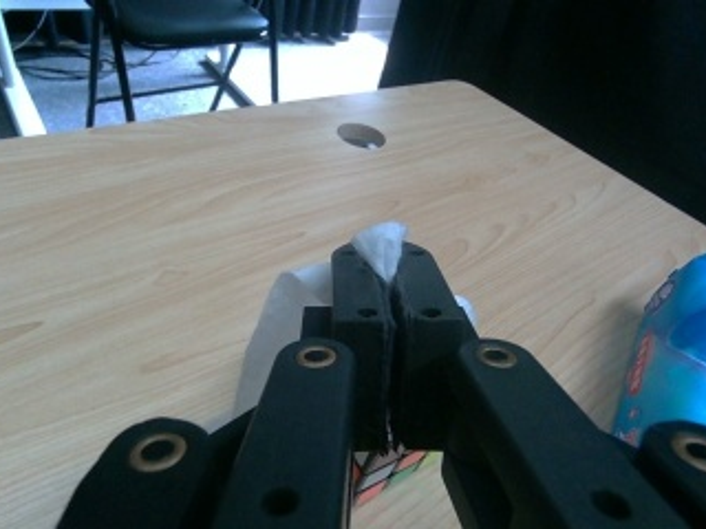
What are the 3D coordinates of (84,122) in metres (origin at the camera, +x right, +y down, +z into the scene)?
(-0.818, -0.434, 1.420)

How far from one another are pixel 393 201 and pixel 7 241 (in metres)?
0.278

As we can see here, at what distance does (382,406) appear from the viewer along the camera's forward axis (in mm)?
84

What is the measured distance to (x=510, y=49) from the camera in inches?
57.53

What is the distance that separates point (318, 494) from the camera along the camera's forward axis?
0.048 metres

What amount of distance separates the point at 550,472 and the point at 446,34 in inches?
58.18

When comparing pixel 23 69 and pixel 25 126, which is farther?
pixel 23 69

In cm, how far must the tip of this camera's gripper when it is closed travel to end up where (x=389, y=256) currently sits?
1.6

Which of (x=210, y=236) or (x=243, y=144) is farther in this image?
(x=243, y=144)

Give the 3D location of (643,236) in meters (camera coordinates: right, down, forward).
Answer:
(0.268, -0.026, 0.453)

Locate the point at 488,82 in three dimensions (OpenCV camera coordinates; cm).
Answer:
(42.2, -56.9, 151.3)

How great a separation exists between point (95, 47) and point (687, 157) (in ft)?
4.717

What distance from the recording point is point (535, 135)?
1.865 ft

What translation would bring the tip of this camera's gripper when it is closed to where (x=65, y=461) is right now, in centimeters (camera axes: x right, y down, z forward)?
(-13.2, 7.9, 9.0)

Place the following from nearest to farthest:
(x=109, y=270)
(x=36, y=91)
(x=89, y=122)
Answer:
(x=109, y=270), (x=89, y=122), (x=36, y=91)

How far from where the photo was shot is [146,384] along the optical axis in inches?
9.40

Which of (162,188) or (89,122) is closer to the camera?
(162,188)

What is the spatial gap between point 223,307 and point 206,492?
239 millimetres

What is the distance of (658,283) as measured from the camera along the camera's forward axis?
40.4cm

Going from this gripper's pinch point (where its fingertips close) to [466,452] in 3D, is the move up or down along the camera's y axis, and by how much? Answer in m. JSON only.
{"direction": "down", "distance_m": 0.022}

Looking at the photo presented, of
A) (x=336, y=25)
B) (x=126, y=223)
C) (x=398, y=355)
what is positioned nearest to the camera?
(x=398, y=355)

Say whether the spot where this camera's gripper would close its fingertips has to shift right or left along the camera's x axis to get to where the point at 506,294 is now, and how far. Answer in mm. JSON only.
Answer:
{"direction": "right", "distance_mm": 105}

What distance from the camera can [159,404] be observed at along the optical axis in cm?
23.3

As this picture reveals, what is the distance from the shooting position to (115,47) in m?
1.011

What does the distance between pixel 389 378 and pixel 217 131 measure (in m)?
0.396

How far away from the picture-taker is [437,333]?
8.0 centimetres

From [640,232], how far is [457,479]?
18.18 inches
